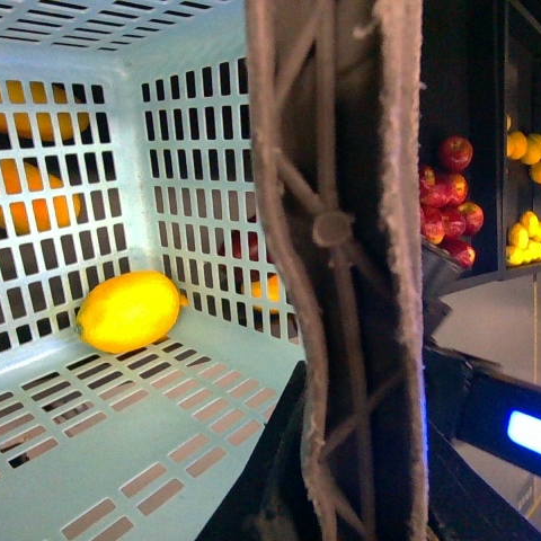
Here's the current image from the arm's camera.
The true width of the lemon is 7.5cm.
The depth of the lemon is 32.1cm.
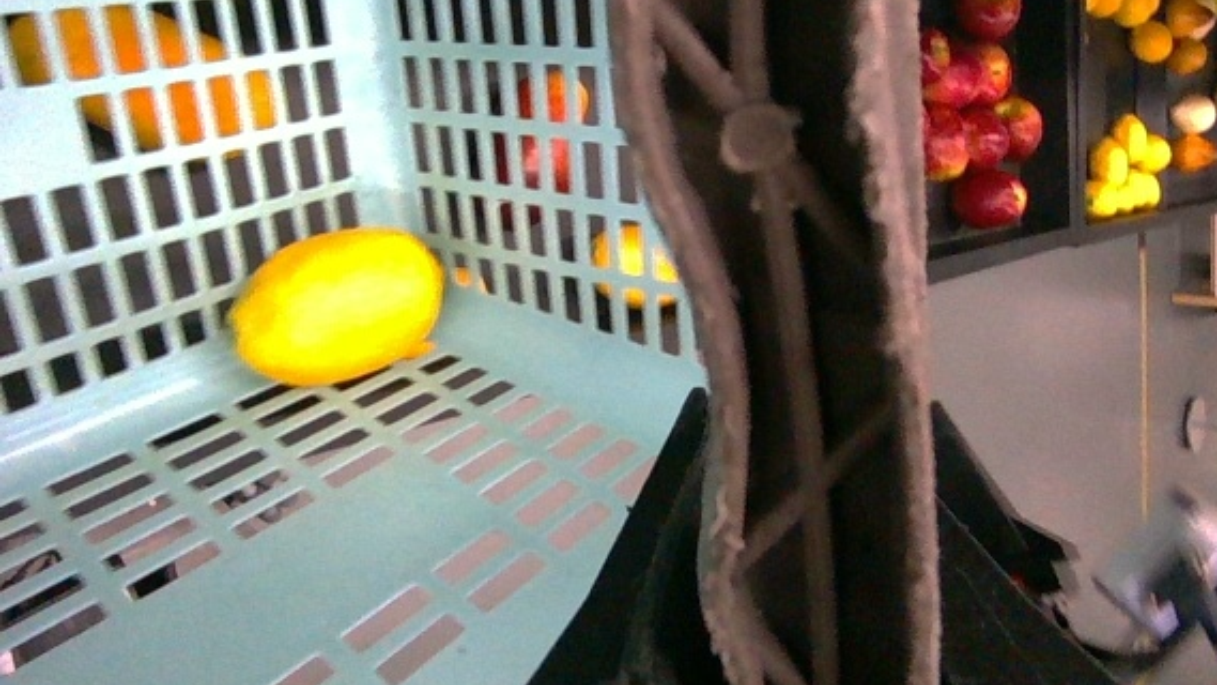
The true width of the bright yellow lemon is 5.4cm.
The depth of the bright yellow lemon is 31.0cm.
